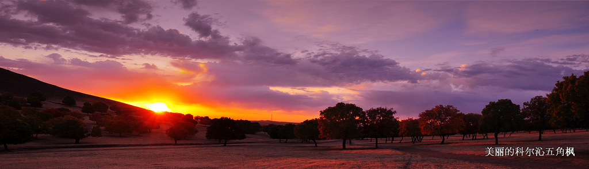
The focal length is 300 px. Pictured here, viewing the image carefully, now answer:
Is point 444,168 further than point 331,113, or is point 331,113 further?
point 331,113

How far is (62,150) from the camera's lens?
66375mm

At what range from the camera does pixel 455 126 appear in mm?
71375

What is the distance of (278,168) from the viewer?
1221 inches

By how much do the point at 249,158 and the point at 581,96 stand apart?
41.3 meters

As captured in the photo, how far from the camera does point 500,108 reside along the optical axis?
67.2 m

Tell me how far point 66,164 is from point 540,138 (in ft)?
302

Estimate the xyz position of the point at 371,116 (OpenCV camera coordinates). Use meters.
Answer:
(17.59, 7.19, 68.94)

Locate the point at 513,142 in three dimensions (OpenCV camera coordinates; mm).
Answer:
(47607, 12512, 65938)

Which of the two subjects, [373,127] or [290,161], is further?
[373,127]

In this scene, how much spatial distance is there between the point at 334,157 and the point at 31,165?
3831 centimetres

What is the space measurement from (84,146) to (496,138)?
97.1 m

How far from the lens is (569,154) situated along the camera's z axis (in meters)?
34.8

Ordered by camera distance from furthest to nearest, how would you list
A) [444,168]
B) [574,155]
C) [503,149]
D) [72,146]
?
[72,146] → [503,149] → [574,155] → [444,168]

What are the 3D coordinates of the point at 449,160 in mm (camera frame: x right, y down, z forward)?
(18186, 8840, 35562)

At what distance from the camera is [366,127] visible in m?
67.6

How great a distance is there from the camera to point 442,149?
5562cm

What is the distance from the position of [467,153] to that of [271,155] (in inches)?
1166

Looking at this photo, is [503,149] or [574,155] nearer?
[574,155]

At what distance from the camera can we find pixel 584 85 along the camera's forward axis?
111 feet

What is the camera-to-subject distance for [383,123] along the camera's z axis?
224ft

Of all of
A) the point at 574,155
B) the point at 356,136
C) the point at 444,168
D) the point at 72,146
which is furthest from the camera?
the point at 72,146

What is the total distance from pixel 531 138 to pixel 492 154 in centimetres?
5157
